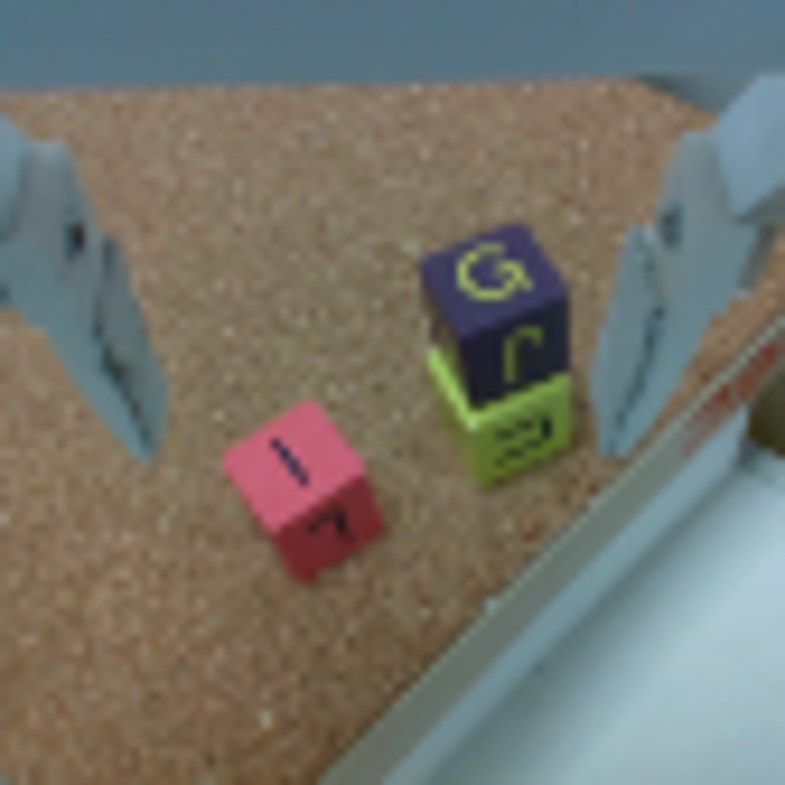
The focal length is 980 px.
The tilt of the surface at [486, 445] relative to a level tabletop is 87 degrees.
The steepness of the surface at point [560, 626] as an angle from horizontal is 86 degrees.
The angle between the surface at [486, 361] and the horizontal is 86 degrees.
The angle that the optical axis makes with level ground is 53 degrees.
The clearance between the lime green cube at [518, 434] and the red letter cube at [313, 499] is 3.0 cm.
